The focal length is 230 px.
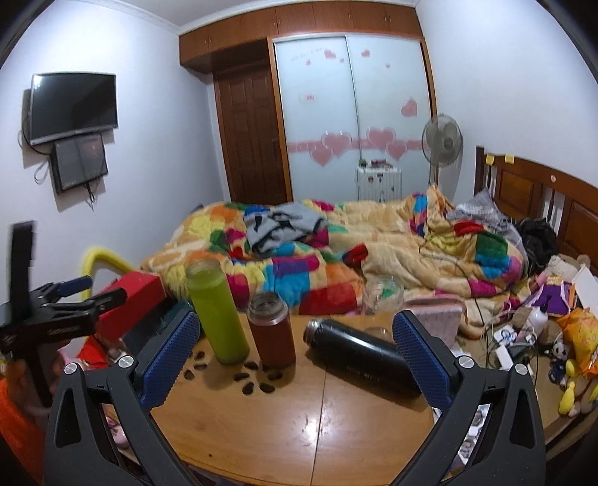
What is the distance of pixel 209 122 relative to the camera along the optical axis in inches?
97.95

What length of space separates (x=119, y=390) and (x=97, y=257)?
1480 mm

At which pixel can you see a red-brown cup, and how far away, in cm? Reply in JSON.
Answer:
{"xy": [271, 329], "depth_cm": 29.2}

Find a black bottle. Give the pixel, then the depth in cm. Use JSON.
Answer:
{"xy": [364, 356], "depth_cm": 27.7}

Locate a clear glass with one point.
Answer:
(382,295)

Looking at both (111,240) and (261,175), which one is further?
(261,175)

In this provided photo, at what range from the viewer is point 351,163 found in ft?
6.667

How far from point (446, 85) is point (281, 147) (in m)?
1.677

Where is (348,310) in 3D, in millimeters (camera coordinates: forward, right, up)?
(596, 150, -168)

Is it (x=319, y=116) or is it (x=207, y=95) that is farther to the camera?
(x=207, y=95)

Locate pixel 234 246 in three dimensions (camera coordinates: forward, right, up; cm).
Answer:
(100.6, -26.3, 0.5)

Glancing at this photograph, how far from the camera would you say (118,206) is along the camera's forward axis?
1.226 metres

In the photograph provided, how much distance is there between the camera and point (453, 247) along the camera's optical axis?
0.658m

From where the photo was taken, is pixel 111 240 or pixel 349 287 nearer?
pixel 349 287

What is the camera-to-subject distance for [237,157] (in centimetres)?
270.7

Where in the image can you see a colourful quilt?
(336, 254)

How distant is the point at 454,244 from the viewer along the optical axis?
656mm

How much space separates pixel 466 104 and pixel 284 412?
2044 mm

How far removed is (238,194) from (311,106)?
5.003 feet

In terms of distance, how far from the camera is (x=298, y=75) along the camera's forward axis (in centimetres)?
171.6

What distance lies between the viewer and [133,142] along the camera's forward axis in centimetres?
130.5
